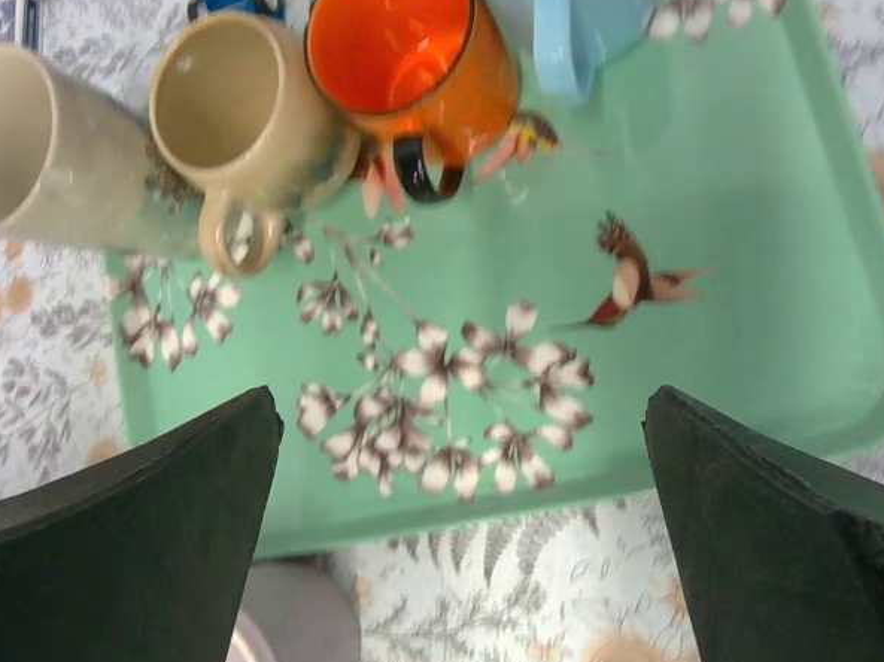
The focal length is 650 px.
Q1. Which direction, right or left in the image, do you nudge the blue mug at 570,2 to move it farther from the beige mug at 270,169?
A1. Right

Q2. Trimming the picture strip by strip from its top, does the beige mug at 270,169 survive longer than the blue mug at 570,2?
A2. Yes

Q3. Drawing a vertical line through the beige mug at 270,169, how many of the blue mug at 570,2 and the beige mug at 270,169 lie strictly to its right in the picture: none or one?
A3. One

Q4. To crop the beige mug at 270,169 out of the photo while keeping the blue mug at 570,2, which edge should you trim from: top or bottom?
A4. Bottom

